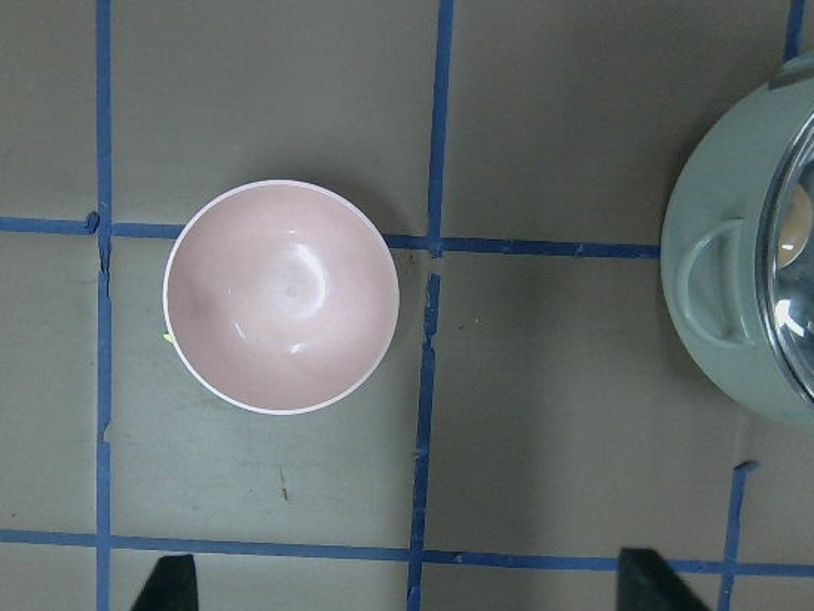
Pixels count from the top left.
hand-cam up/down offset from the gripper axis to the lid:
Up by 76mm
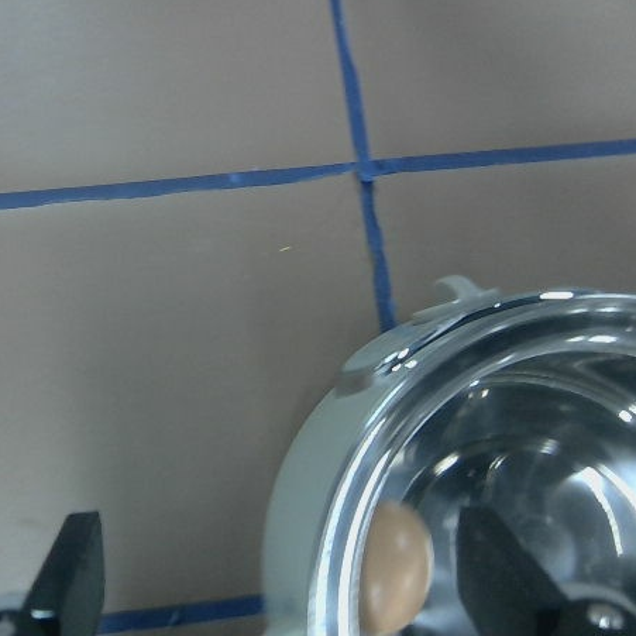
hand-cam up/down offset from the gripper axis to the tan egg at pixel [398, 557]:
Down by 73mm
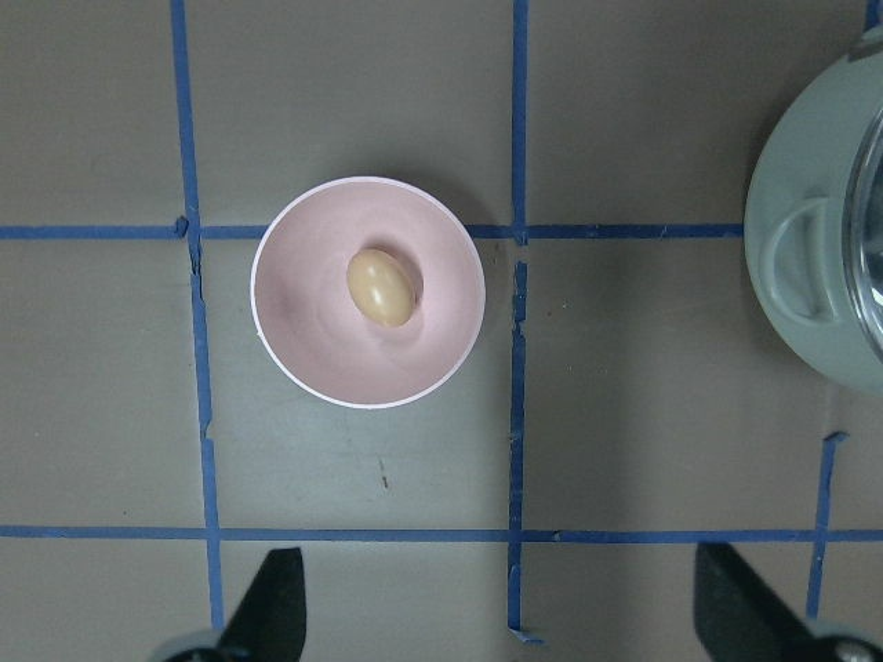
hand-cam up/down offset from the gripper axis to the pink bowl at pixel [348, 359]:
Up by 6mm
